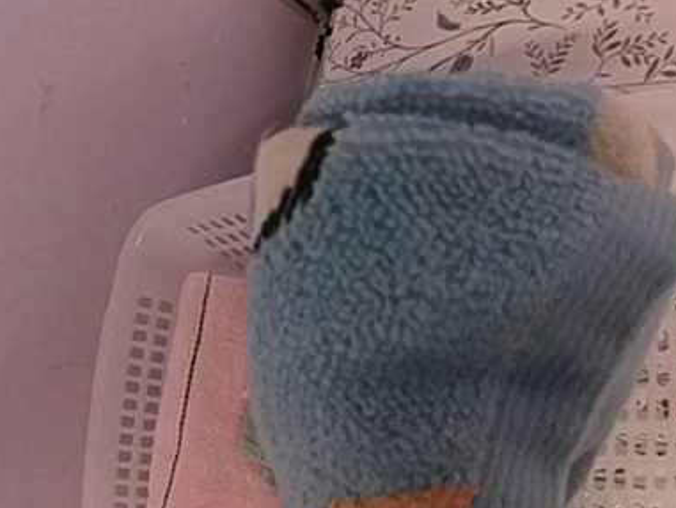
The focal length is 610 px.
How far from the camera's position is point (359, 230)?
6.3 centimetres

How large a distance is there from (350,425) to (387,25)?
40.6cm

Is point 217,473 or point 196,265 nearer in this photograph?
point 217,473

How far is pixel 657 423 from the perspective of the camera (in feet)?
0.773

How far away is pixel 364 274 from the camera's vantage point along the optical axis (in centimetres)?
6.3

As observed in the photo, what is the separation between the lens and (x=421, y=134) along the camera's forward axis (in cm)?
6.2

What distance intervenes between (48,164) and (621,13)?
36.1cm

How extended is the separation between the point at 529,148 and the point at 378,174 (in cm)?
1.6

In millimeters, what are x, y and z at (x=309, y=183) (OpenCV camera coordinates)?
(-3, -8, 67)

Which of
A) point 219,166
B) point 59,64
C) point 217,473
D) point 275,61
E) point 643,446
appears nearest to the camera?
point 643,446

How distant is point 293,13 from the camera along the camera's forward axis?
523mm

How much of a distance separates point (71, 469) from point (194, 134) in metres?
0.255

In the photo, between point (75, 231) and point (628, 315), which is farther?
point (75, 231)

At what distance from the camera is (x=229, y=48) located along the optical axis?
1.534 feet

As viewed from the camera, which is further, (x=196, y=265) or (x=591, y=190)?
(x=196, y=265)

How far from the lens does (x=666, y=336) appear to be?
0.805 feet

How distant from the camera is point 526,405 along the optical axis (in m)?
0.063

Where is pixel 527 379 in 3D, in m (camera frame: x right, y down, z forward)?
(0.020, 0.014, 0.063)

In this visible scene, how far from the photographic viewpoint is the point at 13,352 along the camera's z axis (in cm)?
33.2

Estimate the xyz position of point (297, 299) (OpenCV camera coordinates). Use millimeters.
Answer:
(-5, 5, 67)

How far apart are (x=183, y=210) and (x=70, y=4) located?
171 mm

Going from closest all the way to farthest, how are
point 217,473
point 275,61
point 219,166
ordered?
point 217,473, point 219,166, point 275,61

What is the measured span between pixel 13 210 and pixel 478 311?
1.144 feet
